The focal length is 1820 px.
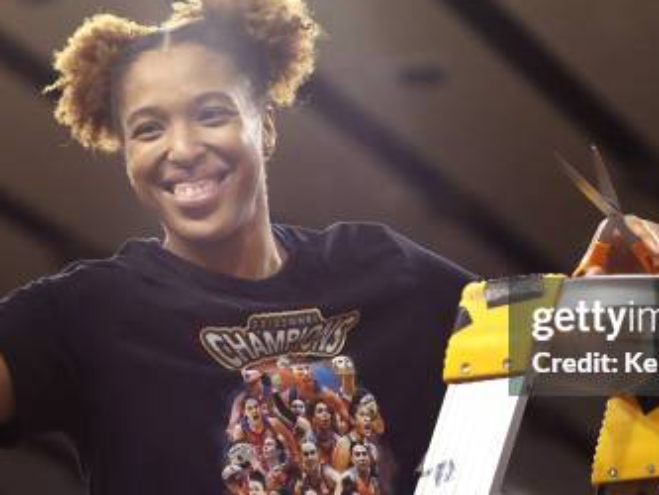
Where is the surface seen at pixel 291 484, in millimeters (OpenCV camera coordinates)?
(-47, 297, 2305)

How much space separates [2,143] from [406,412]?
4.90m

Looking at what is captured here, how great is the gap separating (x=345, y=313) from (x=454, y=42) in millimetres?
4092

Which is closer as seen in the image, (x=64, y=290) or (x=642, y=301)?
(x=642, y=301)

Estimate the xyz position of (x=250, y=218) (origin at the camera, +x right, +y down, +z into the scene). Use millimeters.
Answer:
(-110, -40, 2549)

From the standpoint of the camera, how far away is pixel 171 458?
2318mm

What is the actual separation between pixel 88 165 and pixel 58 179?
0.75ft

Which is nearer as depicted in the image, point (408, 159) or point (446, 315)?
point (446, 315)

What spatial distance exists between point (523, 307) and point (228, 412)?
0.64m

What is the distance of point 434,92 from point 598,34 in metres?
0.70

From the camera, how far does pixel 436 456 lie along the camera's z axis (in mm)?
1770

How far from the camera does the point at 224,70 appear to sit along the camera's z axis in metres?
2.61

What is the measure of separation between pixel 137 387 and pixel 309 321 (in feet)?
0.80

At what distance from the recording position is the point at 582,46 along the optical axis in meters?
6.42

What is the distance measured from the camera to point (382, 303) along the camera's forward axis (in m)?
2.44

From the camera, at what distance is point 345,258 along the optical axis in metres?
2.52

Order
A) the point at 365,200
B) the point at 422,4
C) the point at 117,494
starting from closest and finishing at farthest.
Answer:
the point at 117,494 → the point at 422,4 → the point at 365,200

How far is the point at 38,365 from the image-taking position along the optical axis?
7.48ft

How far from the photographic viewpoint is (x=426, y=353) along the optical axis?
239 centimetres

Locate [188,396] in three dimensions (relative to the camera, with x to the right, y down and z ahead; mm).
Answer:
(-180, 191, 2352)

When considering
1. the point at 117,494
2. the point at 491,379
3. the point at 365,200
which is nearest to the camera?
the point at 491,379

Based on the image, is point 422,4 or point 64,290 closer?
point 64,290

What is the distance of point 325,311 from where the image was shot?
2435mm
